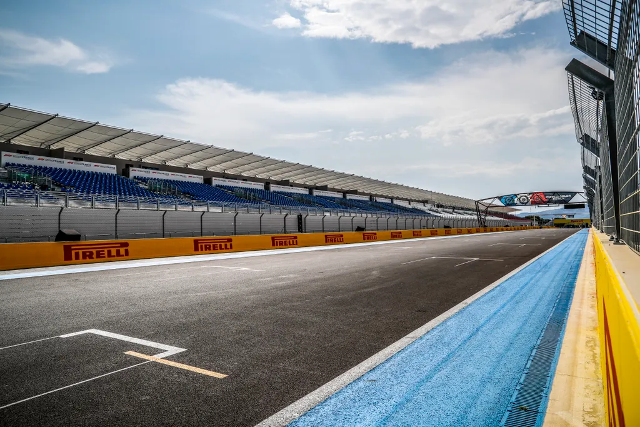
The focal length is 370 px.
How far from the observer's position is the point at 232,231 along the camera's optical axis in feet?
93.4

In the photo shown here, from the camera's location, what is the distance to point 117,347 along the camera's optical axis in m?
4.58

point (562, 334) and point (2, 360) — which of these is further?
point (562, 334)

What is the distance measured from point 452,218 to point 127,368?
62424 mm

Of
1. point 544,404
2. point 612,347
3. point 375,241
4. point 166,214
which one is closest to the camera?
point 612,347

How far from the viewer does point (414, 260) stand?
15.1 metres

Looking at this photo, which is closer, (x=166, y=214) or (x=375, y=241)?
(x=166, y=214)

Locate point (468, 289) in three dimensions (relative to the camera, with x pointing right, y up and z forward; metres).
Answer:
(3.37, -1.73, 8.42)

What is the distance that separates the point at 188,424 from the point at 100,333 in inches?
125

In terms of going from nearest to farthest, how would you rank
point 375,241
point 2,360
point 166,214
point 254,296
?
point 2,360, point 254,296, point 166,214, point 375,241

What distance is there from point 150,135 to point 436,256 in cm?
2739

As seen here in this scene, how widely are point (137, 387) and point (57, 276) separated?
10.3m

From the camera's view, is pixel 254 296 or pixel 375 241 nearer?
pixel 254 296

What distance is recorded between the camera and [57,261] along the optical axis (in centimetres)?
1444

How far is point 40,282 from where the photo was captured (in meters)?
10.1

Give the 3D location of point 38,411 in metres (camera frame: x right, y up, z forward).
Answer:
(-2.27, -1.59, 2.99)

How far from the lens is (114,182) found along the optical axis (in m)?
31.6

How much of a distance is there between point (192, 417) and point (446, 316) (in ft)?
14.1

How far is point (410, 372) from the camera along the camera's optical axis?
3709 millimetres

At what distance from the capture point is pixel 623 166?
27.2ft

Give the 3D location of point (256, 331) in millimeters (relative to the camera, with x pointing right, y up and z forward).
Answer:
(-885, -1647, 5180)

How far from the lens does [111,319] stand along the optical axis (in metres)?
5.94

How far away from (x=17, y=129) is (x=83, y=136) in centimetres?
429
